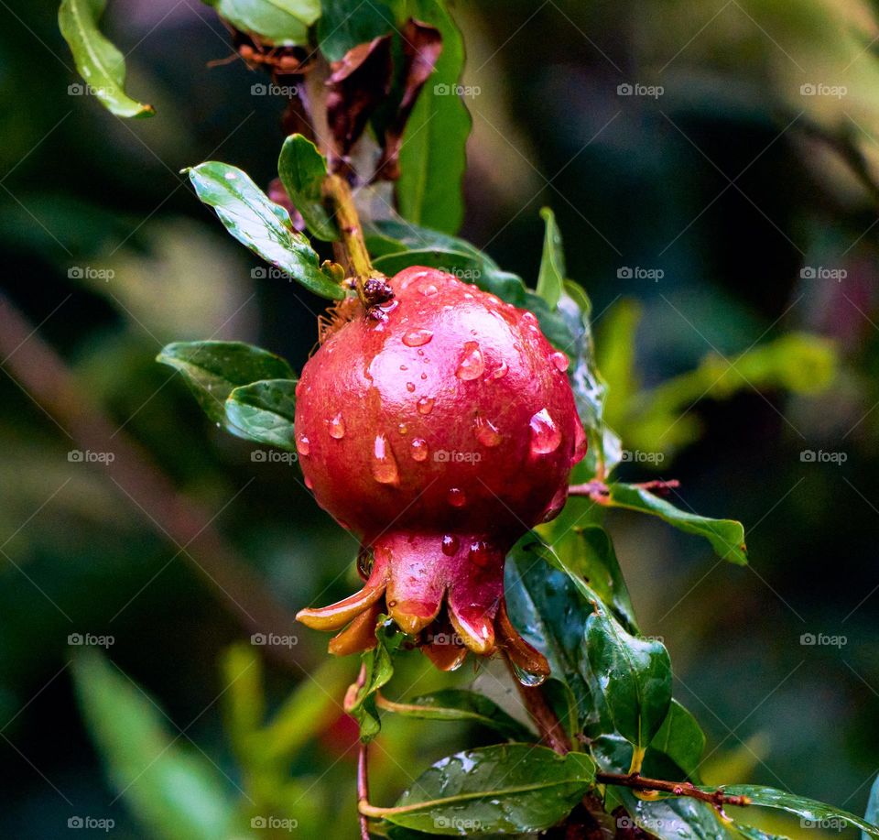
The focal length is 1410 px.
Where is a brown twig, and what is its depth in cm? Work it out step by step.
Position in the image: (670, 788)
Opposite edges: (595, 775), (749, 802)
Size in pixels = sqrt((749 - 595)^2 + (802 - 775)^2) = 156 px
Physical size: about 2.7 cm
Distance = focal length * physical size / size in pixels = 1410 * 2.7 / 156 = 24.4 cm
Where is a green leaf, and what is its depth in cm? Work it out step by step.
Position in the image: (495, 791)
Opposite edges: (384, 815), (594, 773)
Size in pixels = sqrt((594 - 384)^2 + (815 - 773)^2) = 214 px
Physical size: about 3.8 cm
Distance = focal length * physical size / size in pixels = 1410 * 3.8 / 214 = 25.0 cm
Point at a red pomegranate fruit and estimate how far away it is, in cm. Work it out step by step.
Position in the image: (438, 460)
Opposite edges: (432, 658), (443, 273)
Size in pixels = sqrt((443 - 432)^2 + (658 - 273)^2) = 385 px
Physical size: about 6.2 cm
Distance = focal length * physical size / size in pixels = 1410 * 6.2 / 385 = 22.7 cm
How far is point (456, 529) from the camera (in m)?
0.229
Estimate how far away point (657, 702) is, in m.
0.240
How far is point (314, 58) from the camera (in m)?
0.296
